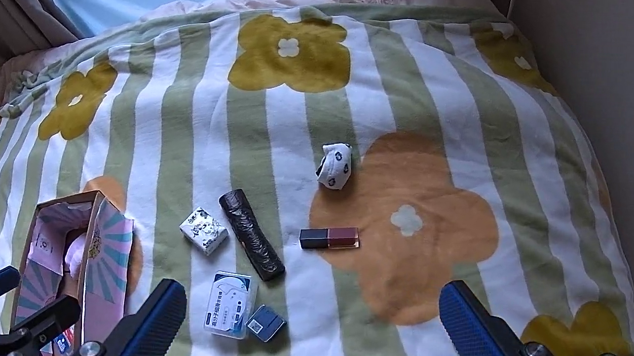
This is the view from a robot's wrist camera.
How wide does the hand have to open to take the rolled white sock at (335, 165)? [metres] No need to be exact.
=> It measures about 0.05 m.
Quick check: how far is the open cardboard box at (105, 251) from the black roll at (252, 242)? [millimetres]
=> Somewhere around 231 mm.
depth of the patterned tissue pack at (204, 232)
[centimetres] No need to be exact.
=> The patterned tissue pack at (204, 232) sits about 45 cm away.
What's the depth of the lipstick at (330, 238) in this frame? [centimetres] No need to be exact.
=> It's roughly 44 cm from the lens.
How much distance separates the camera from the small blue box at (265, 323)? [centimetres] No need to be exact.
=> About 37 cm from the camera.
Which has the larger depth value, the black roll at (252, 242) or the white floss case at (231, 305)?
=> That would be the black roll.
